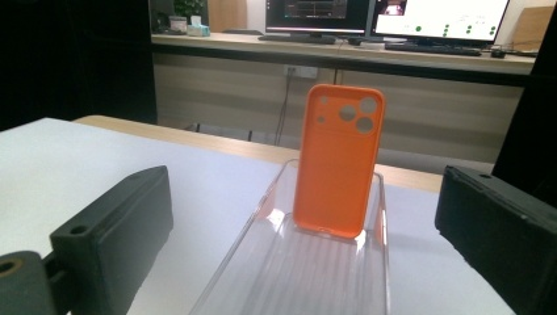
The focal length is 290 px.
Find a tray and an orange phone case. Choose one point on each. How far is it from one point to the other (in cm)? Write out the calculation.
Tray: pixel (293, 272), depth ≈ 26.0 cm
Orange phone case: pixel (344, 108), depth ≈ 28.1 cm
Gap in the image plane ≈ 16.2 cm
Depth gap = 28.1 − 26.0 = 2.1 cm
Distance = √(gap in the image plane² + depth gap²) = √(16.2² + 2.1²) = 16.3 cm
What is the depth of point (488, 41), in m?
1.41
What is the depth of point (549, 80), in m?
0.88
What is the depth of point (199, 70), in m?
1.59
